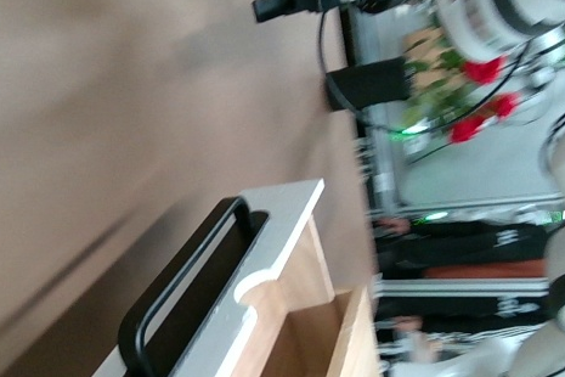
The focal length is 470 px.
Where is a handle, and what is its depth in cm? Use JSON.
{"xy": [150, 363], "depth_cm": 24.0}
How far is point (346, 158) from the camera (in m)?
1.416
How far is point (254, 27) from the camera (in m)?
0.800
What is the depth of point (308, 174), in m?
1.043
